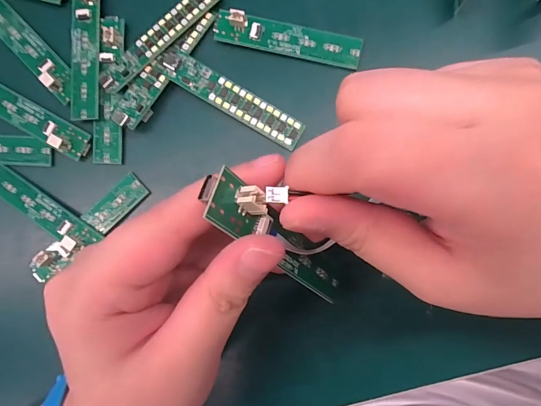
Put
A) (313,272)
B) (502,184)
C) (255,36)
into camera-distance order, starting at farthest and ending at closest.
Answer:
(255,36) > (313,272) > (502,184)

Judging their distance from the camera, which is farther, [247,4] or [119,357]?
[247,4]

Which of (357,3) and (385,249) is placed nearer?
(385,249)

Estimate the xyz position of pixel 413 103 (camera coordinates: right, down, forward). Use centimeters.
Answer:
(3.6, -2.4, 8.6)

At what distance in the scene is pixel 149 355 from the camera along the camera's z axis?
109 mm

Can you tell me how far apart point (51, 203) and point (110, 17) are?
0.374 feet

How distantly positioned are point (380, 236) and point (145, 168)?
15.9 cm

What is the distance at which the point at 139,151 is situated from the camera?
0.718ft

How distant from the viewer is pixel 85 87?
217 millimetres

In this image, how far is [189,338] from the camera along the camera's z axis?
4.30 inches

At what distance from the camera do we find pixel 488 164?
0.073 metres

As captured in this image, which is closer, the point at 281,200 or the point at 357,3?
the point at 281,200

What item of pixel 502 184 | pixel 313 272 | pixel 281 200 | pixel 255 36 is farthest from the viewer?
pixel 255 36

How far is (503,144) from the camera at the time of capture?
7.5 cm

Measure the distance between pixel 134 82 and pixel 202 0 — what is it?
60 mm

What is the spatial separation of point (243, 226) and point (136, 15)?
0.568 ft

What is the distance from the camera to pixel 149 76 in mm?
212

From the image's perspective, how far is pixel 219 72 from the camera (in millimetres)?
209

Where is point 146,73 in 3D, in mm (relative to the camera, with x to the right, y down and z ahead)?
(-69, -72, 212)

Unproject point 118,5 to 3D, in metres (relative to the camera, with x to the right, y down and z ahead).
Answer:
(-0.087, -0.113, 0.223)

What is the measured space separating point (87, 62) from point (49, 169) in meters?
0.067

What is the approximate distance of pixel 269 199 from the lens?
0.346 feet

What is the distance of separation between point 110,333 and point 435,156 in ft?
0.338
